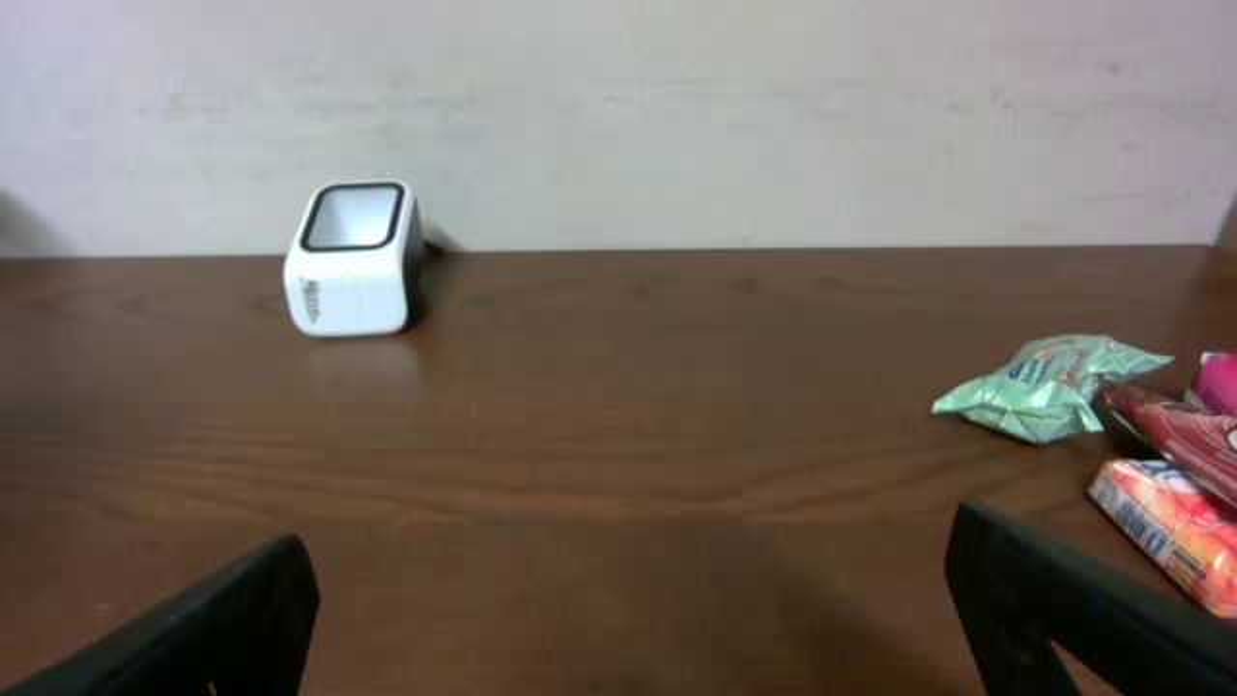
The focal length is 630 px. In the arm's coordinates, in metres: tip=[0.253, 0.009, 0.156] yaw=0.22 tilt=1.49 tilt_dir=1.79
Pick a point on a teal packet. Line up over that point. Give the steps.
Teal packet: at (1033, 397)
Spot straight below the gripper: below the image
Gap right in the image ≈ 0.229 m
Gap up in the image ≈ 0.223 m
Image right, in the arm's axes = (cos(yaw), sin(yaw)) = (cos(0.22), sin(0.22)) = (0.976, 0.218)
Image up, in the arm's axes = (-sin(yaw), cos(yaw)) = (-0.218, 0.976)
Move = gap right · image right + gap up · image up = 0.229 · (0.976, 0.218) + 0.223 · (-0.218, 0.976) = (0.175, 0.268) m
Goal = tip + move = (0.253, 0.009) + (0.175, 0.268) = (0.428, 0.277) m
Length of the move = √(0.175² + 0.268²) = 0.320 m
Lined up before moving (within 0.02 m)? 0.320 ≥ 0.02, so no
